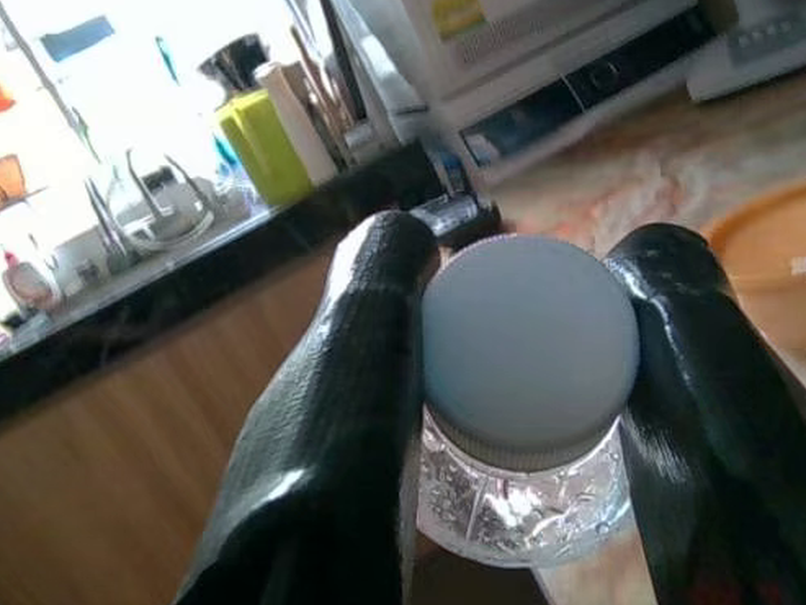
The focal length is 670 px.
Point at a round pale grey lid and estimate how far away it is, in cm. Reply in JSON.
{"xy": [532, 332], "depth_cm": 7.9}
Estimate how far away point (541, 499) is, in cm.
9.5
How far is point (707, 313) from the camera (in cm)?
7.4
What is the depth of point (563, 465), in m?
0.079
